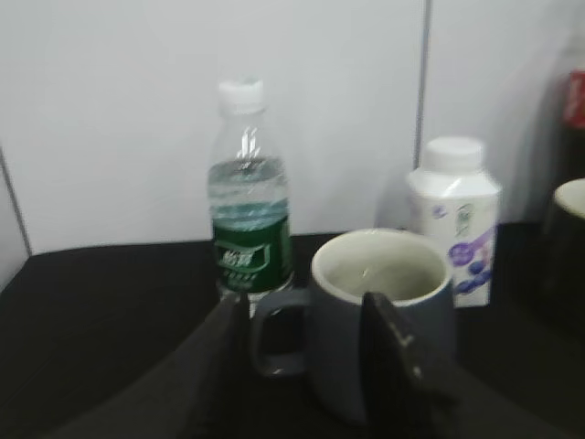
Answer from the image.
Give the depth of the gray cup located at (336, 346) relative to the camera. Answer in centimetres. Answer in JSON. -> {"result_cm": 23.6}
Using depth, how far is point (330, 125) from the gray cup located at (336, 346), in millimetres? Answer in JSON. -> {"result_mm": 243}
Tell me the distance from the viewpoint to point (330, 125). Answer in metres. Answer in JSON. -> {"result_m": 0.428}
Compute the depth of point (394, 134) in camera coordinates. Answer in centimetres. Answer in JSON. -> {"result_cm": 43.2}
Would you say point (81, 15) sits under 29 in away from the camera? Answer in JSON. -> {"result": true}
